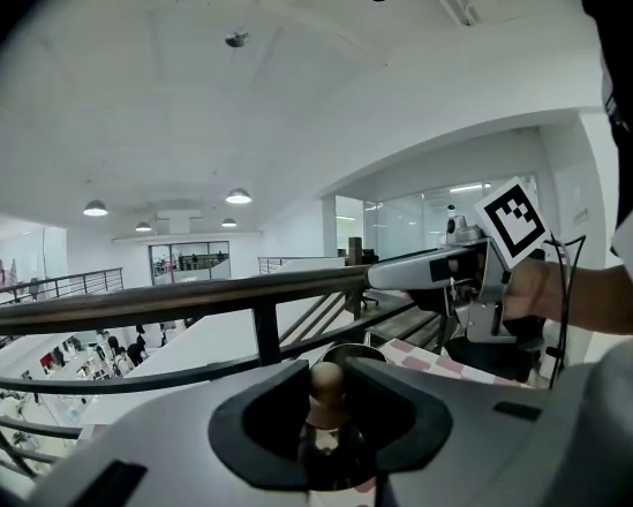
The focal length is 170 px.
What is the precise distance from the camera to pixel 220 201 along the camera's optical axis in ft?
17.370

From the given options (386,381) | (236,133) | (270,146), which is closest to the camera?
(386,381)

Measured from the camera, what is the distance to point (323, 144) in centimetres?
268.9

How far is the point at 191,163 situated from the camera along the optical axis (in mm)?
3379

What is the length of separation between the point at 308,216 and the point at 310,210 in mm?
148

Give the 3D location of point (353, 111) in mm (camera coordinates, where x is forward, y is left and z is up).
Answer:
(2065, -490, 1998)

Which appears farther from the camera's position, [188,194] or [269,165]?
[188,194]

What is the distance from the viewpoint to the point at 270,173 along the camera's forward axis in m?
4.327

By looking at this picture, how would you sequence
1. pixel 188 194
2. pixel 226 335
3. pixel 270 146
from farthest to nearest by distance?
pixel 188 194 > pixel 270 146 > pixel 226 335

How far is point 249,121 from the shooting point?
8.668 ft

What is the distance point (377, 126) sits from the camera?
5.970 feet

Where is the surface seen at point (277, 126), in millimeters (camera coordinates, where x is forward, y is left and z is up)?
(2811, 717, 2330)

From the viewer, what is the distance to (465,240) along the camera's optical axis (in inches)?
5.95

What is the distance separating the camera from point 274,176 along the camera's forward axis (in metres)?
4.282

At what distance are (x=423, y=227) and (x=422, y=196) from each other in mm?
690

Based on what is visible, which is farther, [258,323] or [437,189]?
[437,189]

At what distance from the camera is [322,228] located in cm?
341.7

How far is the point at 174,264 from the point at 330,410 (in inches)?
286.73

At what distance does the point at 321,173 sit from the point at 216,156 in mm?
2478

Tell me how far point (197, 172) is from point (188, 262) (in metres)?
3.377

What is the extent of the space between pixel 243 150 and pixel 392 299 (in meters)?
4.596

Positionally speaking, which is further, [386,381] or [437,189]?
[437,189]

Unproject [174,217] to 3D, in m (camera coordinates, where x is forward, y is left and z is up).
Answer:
(4.753, 4.548, 1.254)
